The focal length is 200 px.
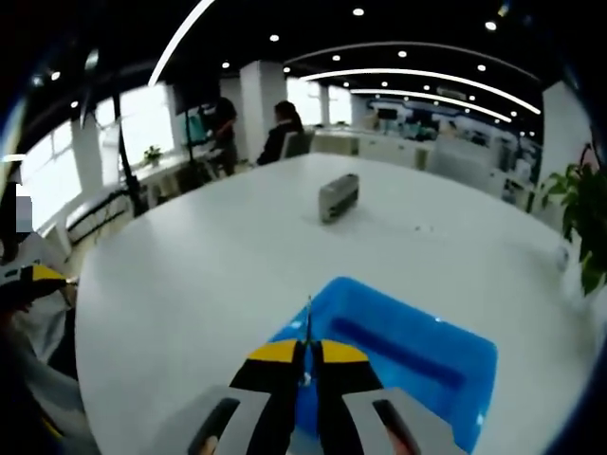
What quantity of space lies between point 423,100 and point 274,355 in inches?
253.26

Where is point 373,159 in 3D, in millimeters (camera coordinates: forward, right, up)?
(2378, 876, 1065)

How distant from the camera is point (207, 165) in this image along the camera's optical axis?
6.178ft

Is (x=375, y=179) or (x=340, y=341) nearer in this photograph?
(x=340, y=341)

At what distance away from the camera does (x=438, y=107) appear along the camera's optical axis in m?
3.381

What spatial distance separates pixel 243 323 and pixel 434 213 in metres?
0.447

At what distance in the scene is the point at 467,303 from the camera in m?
0.192

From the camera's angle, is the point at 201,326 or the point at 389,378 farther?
the point at 201,326

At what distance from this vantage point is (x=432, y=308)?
0.649ft

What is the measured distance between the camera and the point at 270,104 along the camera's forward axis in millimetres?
3247

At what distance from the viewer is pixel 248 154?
4009mm

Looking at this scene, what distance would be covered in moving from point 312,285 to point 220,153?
92.37 inches

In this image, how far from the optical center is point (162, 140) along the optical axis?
9.596 feet

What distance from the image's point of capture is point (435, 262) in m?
0.266

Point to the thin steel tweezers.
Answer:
(308,327)

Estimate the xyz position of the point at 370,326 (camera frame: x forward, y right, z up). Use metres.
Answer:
(0.172, 0.061, -0.081)

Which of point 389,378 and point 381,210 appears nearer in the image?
point 389,378

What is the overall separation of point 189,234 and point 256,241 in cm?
16.2
